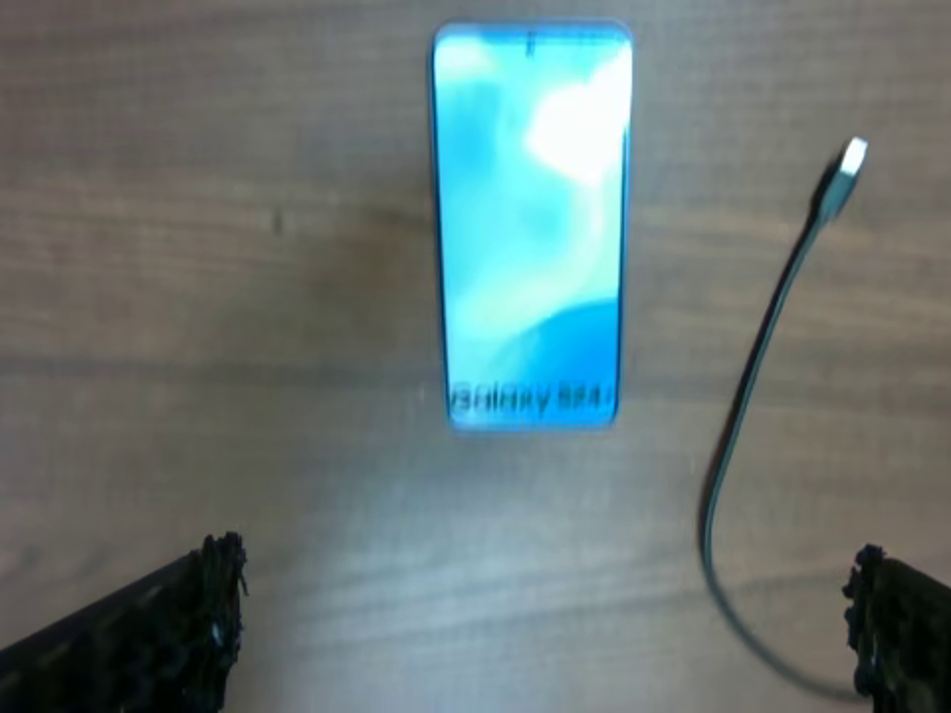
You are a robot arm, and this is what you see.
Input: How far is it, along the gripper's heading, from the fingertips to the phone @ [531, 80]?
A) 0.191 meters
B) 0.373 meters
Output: A) 0.191 meters
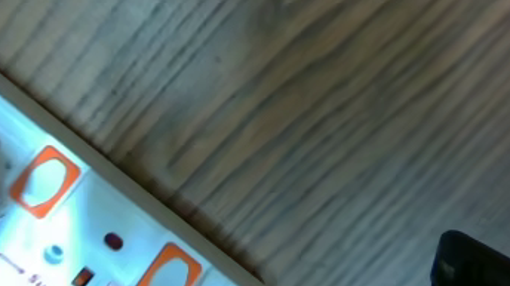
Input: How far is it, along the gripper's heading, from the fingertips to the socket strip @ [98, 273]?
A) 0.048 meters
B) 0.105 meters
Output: A) 0.048 meters
